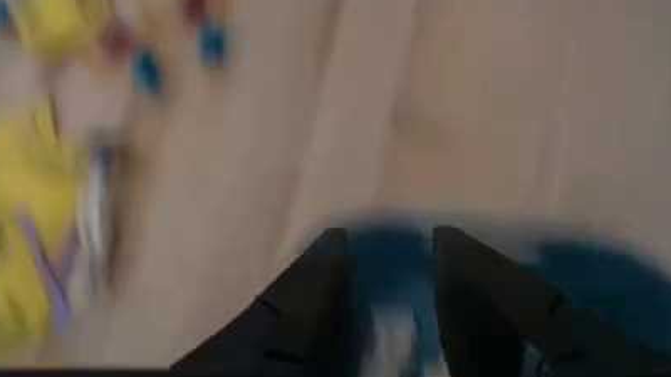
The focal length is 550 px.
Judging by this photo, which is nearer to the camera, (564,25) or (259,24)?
(564,25)

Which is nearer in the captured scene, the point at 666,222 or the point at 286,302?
the point at 286,302

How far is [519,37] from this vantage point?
0.971ft

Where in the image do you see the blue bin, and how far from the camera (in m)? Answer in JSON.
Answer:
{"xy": [599, 278], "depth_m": 0.198}

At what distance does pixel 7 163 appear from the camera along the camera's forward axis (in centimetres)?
37.2

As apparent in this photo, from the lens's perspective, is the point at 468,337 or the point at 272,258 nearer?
the point at 468,337

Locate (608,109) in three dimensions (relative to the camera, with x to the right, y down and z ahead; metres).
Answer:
(0.138, -0.040, 0.273)

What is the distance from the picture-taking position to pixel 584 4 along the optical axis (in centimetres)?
28.9

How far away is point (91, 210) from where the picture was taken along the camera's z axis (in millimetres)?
335

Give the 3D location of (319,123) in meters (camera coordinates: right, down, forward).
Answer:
(-0.009, -0.039, 0.320)

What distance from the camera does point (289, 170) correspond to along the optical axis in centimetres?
31.8

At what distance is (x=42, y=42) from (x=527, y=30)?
341mm

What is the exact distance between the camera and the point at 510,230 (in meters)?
0.273

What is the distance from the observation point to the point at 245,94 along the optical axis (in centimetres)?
34.1

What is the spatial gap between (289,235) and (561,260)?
15.0 cm

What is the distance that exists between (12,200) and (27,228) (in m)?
0.028

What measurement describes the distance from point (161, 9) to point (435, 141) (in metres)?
0.222

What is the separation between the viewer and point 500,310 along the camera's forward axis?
7.1 cm
